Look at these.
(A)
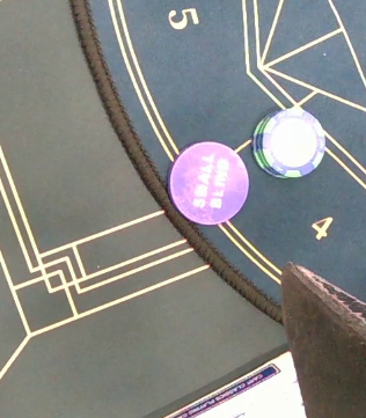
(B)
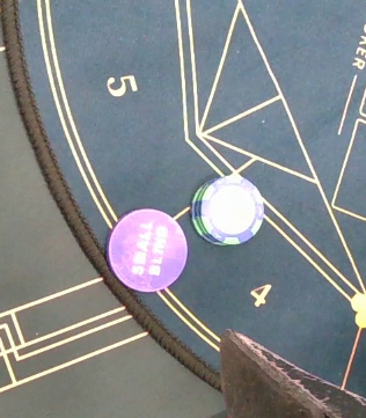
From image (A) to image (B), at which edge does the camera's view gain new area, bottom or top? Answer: top
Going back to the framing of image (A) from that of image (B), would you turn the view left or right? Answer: left
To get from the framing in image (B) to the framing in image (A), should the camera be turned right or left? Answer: left
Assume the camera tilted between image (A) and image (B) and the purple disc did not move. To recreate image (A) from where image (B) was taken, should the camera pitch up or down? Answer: down
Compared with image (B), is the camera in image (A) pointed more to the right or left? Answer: left
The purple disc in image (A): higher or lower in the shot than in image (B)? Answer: higher
